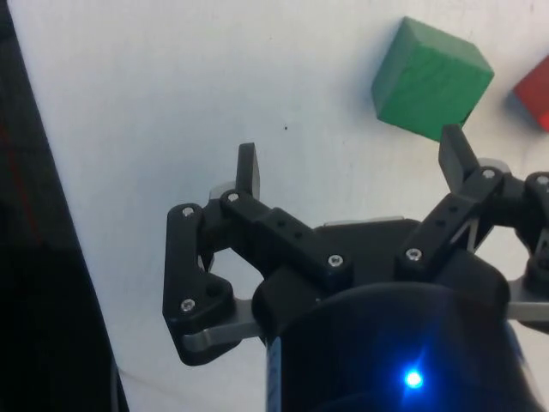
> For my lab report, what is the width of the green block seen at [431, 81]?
64 mm
